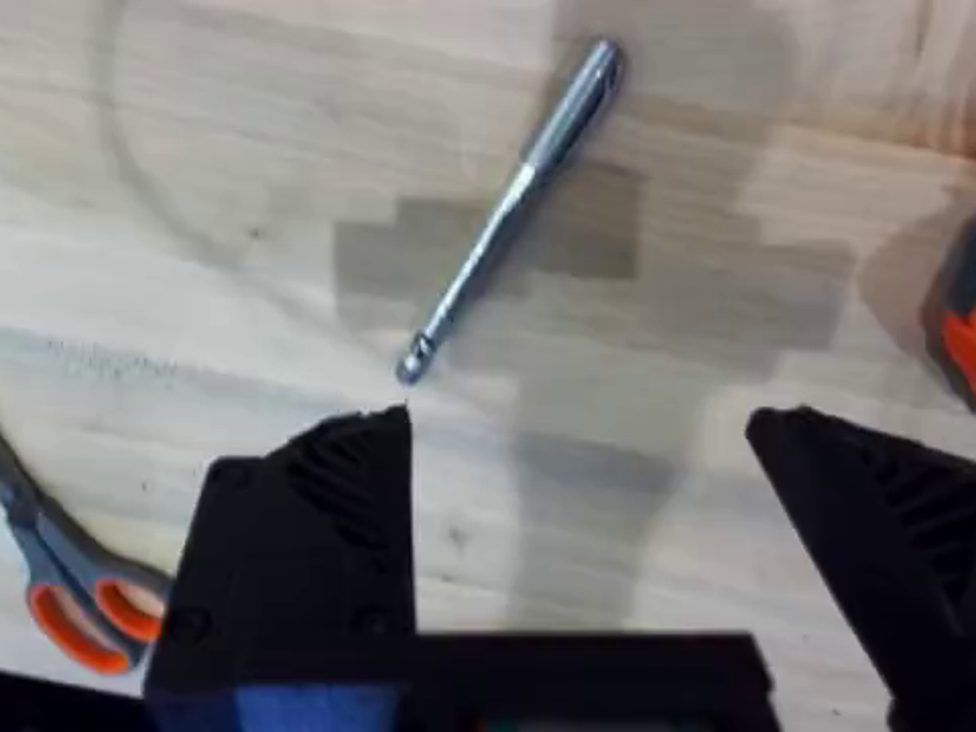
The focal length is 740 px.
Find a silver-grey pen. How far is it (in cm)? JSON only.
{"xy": [594, 82], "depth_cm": 23.9}
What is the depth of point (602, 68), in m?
0.237
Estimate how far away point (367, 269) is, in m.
0.286
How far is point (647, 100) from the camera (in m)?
0.248
